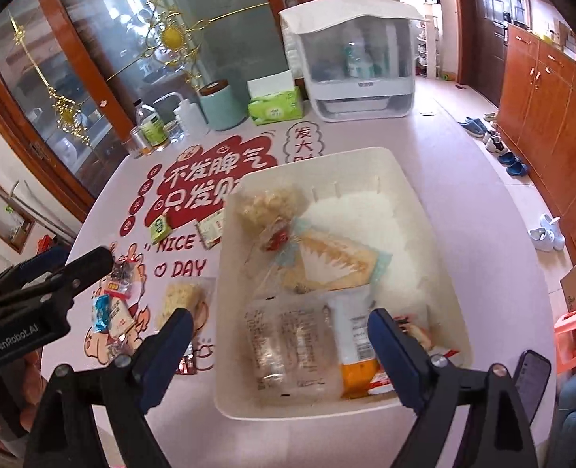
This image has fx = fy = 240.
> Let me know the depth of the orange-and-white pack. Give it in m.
Approximately 0.226 metres.
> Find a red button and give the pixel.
No red button in view, so I can't say.
